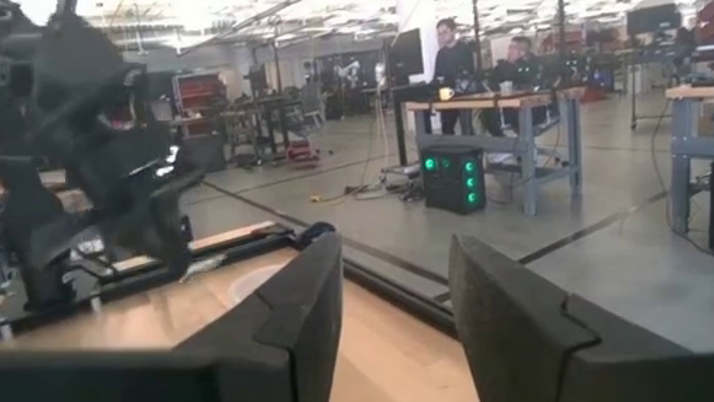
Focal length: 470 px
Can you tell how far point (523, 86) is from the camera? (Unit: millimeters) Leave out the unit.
3449
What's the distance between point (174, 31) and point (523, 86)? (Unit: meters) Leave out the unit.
3.396
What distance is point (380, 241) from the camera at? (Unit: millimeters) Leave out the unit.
3102
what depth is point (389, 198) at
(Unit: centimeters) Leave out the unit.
411.0
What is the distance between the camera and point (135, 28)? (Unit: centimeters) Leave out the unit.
458.5
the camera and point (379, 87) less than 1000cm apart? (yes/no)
Yes
